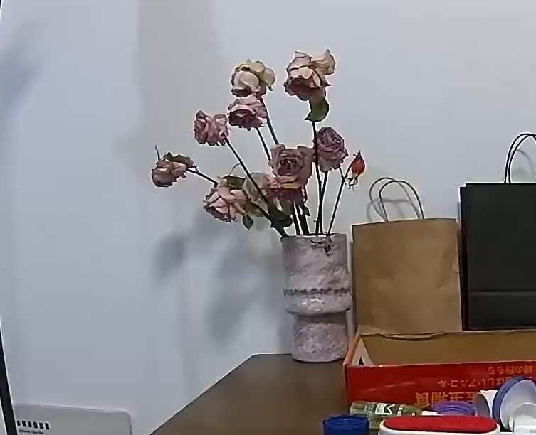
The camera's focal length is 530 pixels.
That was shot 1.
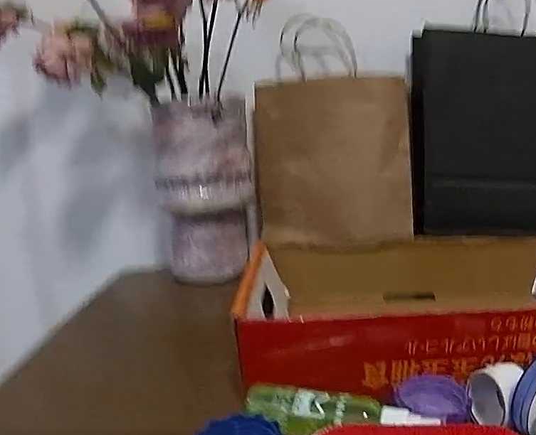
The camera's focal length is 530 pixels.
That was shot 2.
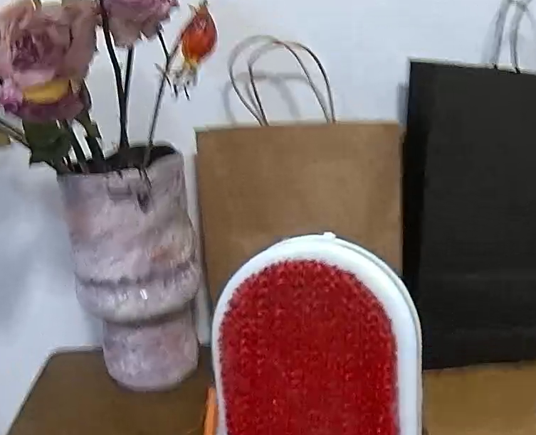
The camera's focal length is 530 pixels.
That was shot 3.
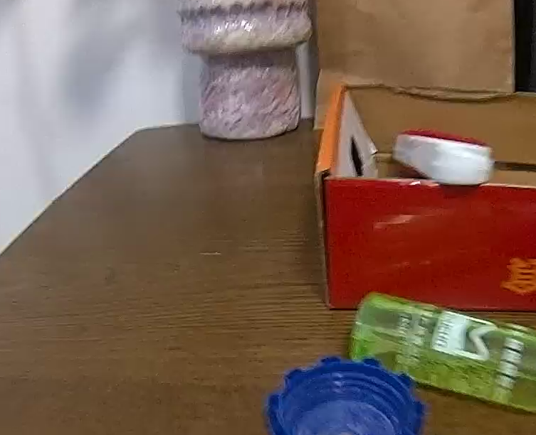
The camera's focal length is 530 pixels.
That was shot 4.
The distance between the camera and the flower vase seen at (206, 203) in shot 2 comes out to 670 mm.
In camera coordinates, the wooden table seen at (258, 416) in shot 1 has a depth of 683 mm.
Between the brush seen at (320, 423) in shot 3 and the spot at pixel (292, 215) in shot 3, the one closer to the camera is the brush seen at (320, 423) in shot 3.
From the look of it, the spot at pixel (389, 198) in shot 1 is 1066 mm from the camera.
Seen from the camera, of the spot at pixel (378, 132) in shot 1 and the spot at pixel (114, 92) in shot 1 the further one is the spot at pixel (114, 92) in shot 1.
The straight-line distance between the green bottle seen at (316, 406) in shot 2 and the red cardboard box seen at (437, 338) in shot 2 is 106 mm.
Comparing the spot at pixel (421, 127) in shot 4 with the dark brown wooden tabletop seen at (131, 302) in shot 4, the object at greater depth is the spot at pixel (421, 127) in shot 4.
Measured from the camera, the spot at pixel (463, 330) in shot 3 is 517 mm away.
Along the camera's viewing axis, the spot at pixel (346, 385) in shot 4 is 185 mm out.
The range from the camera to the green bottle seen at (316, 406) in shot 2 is 322 mm.
